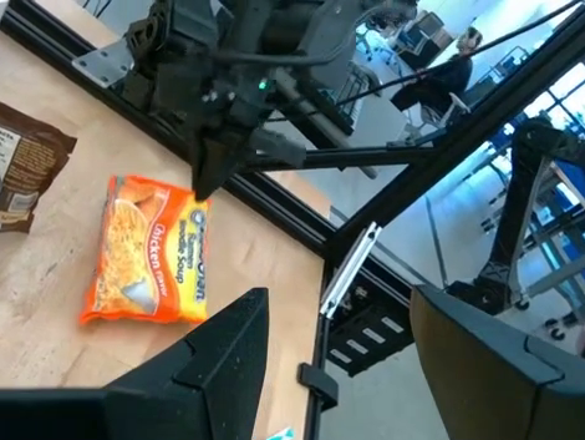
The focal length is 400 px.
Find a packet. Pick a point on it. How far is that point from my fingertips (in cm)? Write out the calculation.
Where the fingertips would meet: at (336, 299), depth ≈ 11.0 cm
Packet: at (148, 284), depth ≈ 36.3 cm
Ahead = object depth - fingertip depth = 36.3 - 11.0 = 25.3 cm
Right of the fingertips ≈ -14.6 cm
Down from the fingertips ≈ 3.2 cm
Distance = √(ahead² + right² + down²) = √(25.3² + (-14.6)² + 3.2²) = 29.4 cm
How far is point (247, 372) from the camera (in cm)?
8.1
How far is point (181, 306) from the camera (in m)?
0.37
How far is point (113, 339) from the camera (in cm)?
35.1
